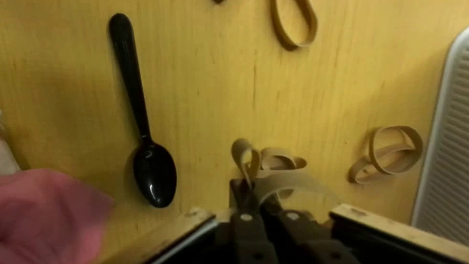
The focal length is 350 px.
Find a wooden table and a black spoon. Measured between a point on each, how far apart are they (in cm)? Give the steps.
Wooden table: at (201, 91), depth ≈ 27.6 cm
Black spoon: at (154, 173), depth ≈ 29.1 cm
Difference in the image plane ≈ 7.6 cm
Depth difference = 29.1 - 27.6 = 1.5 cm
Straight-line distance = √(difference in the image plane² + depth difference²) = √(7.6² + 1.5²) = 7.7 cm
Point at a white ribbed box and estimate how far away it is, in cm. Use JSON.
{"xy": [463, 152], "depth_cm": 27.4}
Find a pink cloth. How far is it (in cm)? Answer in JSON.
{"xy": [34, 210], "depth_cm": 26.4}
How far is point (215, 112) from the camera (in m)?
0.285
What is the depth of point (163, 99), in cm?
27.8
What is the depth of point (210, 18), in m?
0.253
